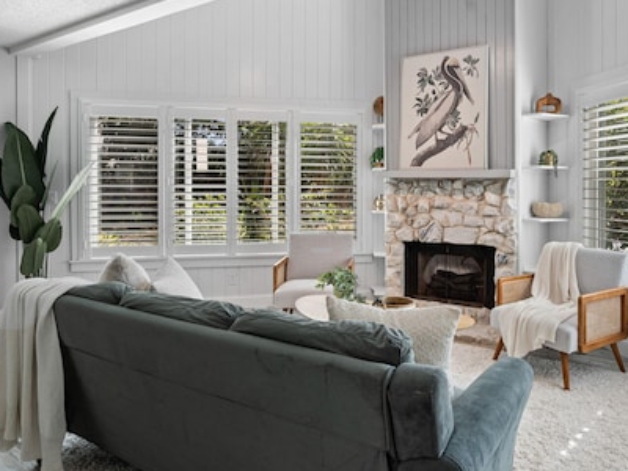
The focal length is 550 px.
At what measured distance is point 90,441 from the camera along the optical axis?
2.83 metres

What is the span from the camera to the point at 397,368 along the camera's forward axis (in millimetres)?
1686

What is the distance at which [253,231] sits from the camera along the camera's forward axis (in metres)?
6.20

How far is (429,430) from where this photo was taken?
156 cm

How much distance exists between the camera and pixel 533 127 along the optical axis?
16.1ft

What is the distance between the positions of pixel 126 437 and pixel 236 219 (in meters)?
3.75

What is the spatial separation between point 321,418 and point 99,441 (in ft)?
4.70

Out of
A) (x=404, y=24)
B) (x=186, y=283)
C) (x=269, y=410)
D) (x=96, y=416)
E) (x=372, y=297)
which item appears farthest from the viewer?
(x=404, y=24)

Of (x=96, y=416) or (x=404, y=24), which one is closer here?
(x=96, y=416)

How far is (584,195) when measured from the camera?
4.71 m

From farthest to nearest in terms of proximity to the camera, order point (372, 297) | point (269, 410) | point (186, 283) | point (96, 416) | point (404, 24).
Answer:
point (404, 24)
point (372, 297)
point (186, 283)
point (96, 416)
point (269, 410)

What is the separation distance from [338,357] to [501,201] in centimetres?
353

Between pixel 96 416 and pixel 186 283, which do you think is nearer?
pixel 96 416

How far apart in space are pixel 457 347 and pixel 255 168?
295cm

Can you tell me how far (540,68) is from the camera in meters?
4.99

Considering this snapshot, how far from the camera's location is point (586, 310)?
3556 mm

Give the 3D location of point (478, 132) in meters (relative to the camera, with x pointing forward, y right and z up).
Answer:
(4.93, 1.51, 0.95)

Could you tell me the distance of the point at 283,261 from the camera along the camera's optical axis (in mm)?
5354

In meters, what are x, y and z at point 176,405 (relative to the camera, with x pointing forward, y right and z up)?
(2.27, -0.54, -0.67)

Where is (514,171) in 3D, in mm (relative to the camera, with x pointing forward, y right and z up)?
(4720, 1772, 563)

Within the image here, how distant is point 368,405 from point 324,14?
5.43m

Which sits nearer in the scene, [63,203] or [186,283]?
[186,283]

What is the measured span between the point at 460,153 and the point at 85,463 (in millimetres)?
3813
